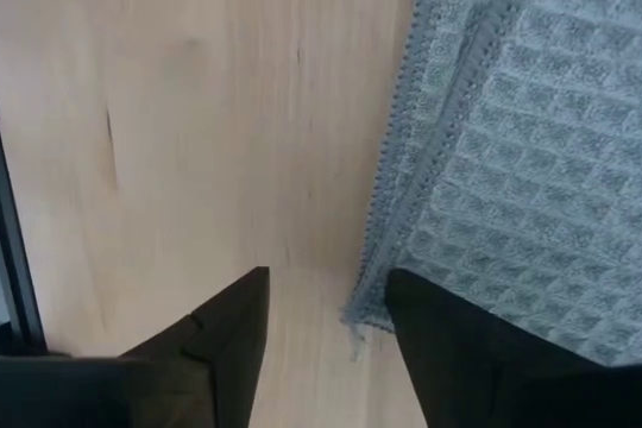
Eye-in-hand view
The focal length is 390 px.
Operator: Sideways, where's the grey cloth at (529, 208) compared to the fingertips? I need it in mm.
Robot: 38 millimeters to the right
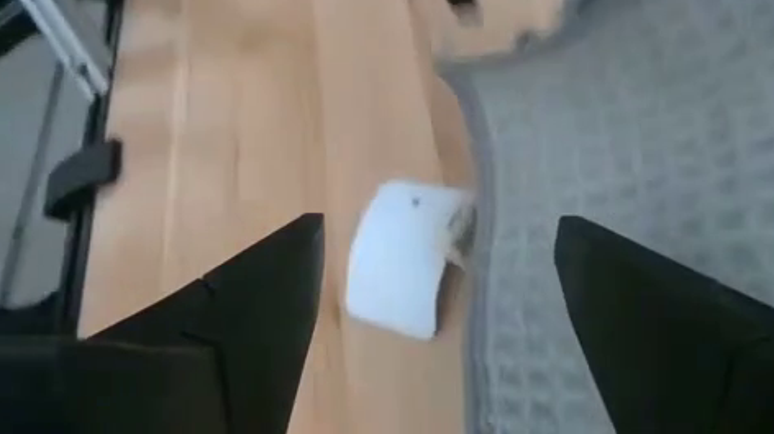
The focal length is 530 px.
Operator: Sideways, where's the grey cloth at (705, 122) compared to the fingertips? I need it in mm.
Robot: 64 millimeters to the right
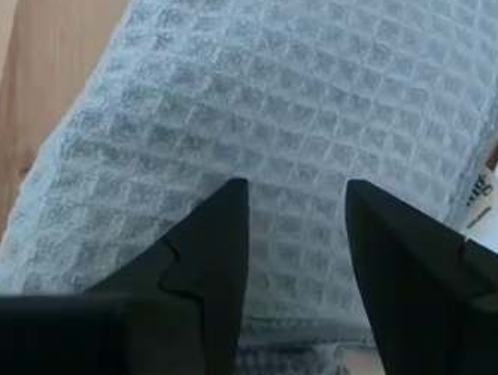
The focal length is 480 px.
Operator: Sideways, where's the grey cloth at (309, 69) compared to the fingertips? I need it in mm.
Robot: 3 millimeters to the right
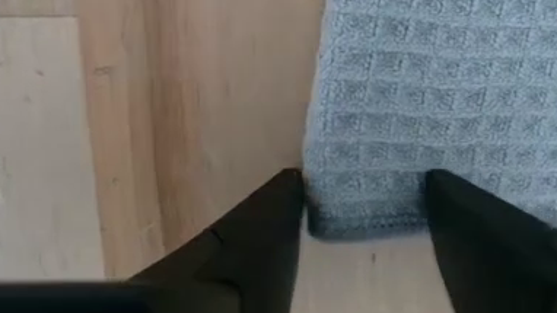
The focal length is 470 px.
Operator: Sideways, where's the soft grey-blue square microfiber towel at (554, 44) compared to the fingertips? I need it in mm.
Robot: 40 millimeters to the right
